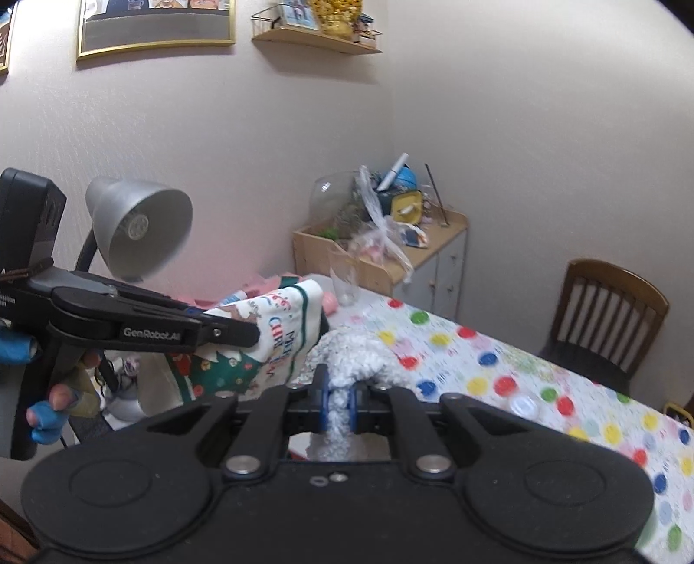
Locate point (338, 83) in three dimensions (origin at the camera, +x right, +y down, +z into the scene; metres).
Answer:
(-0.007, -0.711, 0.915)

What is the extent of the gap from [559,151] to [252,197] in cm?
102.6

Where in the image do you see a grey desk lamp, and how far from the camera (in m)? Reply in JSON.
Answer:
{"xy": [139, 226], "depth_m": 0.360}

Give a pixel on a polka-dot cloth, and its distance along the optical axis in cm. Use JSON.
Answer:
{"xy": [499, 373], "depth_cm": 55.2}

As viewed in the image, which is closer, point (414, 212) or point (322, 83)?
point (322, 83)

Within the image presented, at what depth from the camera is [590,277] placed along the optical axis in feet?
2.992

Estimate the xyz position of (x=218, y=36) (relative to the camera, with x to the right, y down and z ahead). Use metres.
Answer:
(-0.290, -0.616, 0.543)

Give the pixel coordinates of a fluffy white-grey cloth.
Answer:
(354,354)

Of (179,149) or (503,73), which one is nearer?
(179,149)

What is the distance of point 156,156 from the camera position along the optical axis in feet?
1.911

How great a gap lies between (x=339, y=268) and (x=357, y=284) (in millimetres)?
58

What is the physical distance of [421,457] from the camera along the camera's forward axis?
58mm

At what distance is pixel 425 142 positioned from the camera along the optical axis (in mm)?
1170

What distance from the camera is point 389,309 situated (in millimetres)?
760

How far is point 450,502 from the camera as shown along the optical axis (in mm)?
46

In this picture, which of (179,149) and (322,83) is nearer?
(179,149)

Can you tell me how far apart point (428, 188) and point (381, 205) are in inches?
11.43

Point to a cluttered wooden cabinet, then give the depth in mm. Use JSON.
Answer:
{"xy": [429, 249], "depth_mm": 993}

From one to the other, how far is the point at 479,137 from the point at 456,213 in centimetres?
32.5

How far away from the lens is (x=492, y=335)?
133.7 cm

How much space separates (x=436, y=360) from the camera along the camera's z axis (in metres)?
0.601
